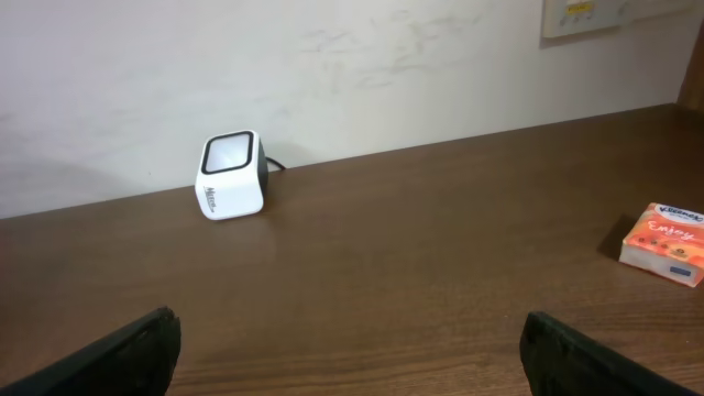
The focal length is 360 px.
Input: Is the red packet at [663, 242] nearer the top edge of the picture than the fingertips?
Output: Yes.
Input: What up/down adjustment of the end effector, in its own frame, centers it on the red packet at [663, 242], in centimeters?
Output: You'd move 8.6 centimeters down.
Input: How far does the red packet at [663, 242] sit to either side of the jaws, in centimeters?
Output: Approximately 26.2 centimeters right.
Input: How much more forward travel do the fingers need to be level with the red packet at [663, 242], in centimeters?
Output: Still 18.3 centimeters.
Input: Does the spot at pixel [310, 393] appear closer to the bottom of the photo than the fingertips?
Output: Yes.
